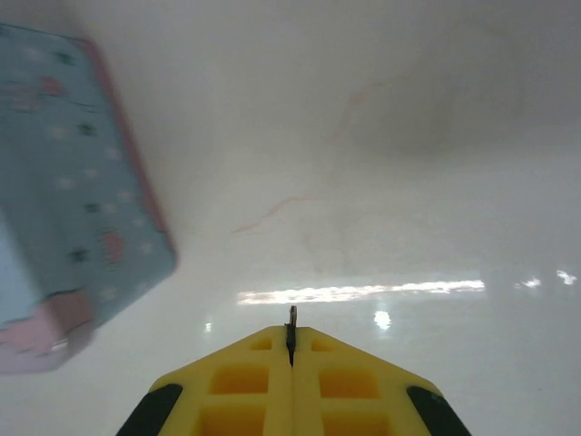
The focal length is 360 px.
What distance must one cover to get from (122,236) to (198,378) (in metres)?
0.11

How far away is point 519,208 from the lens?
0.13 meters

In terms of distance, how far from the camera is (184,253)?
0.608 ft

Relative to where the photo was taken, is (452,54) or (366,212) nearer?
(452,54)

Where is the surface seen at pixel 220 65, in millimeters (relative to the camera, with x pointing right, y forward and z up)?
(-29, 150, 64)

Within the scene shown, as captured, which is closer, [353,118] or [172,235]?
[353,118]

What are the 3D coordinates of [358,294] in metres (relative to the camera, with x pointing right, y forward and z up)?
(0.032, 0.163, -0.036)

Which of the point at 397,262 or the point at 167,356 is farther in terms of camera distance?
the point at 167,356

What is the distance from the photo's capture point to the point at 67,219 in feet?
0.43

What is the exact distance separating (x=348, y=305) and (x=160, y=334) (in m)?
0.12

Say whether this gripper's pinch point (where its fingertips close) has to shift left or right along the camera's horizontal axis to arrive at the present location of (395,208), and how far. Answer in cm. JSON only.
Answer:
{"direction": "right", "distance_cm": 4.3}

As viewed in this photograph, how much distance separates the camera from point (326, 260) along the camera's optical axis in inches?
6.39

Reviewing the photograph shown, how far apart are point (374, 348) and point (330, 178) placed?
84 mm

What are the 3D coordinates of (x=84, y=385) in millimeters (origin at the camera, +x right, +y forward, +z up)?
(-141, 246, -118)

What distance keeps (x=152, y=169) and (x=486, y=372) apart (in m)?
0.18

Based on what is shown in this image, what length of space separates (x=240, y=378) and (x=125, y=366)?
191 mm

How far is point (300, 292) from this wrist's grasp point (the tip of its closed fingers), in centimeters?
7.8

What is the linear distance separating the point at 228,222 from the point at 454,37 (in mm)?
119

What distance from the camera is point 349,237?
156 millimetres

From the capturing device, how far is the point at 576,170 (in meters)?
0.12

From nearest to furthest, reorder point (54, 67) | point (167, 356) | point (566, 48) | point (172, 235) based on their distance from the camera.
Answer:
point (566, 48)
point (54, 67)
point (172, 235)
point (167, 356)

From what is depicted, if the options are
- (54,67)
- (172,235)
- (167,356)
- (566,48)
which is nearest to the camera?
(566,48)

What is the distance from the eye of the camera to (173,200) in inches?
6.98

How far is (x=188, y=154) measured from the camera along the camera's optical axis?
0.549ft

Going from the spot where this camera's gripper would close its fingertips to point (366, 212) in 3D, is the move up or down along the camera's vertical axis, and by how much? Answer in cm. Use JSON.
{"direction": "up", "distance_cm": 3.6}

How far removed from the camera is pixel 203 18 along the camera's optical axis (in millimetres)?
146

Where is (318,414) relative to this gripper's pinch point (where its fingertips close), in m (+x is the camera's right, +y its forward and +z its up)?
(0.003, -0.038, 0.003)
